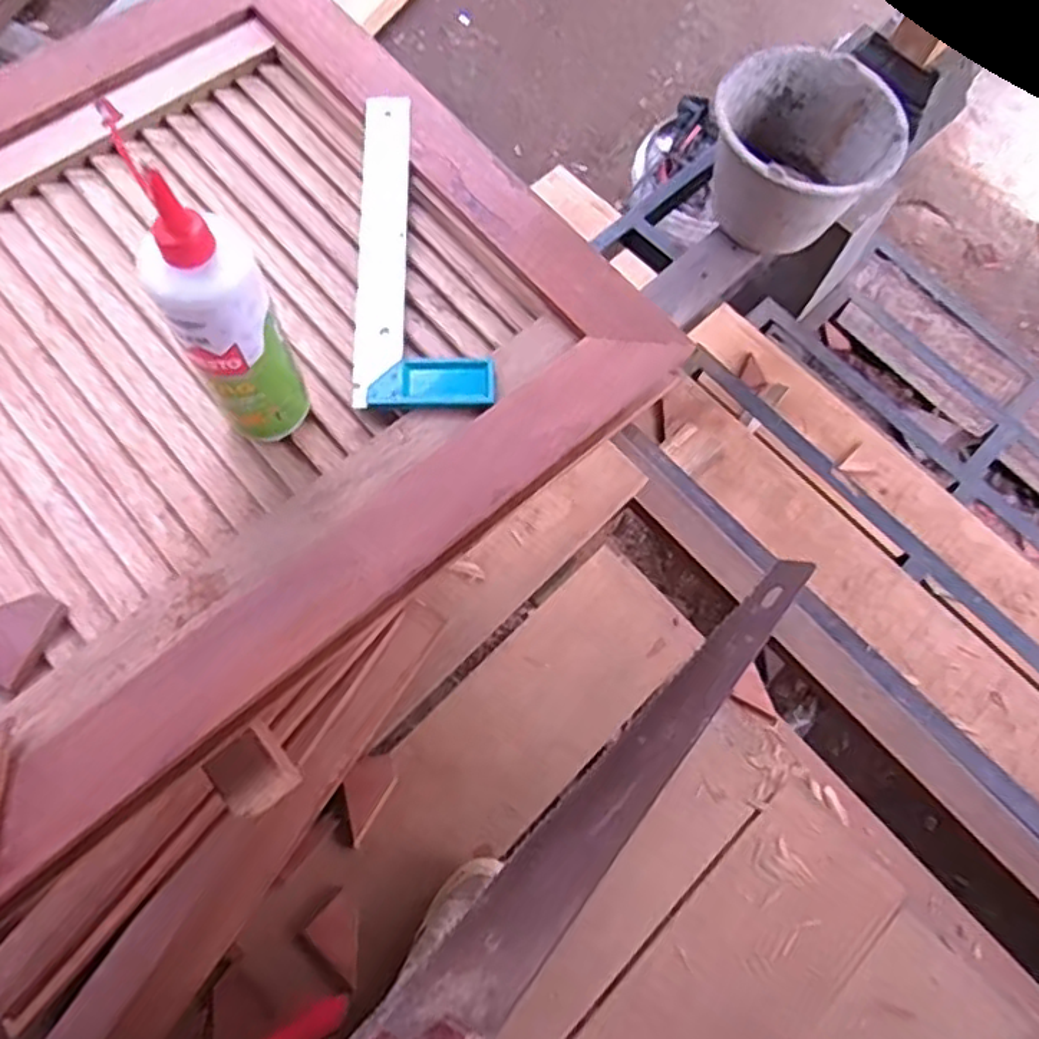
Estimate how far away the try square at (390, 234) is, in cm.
68.4
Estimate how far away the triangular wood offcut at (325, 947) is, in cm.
96.5
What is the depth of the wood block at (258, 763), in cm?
61.1
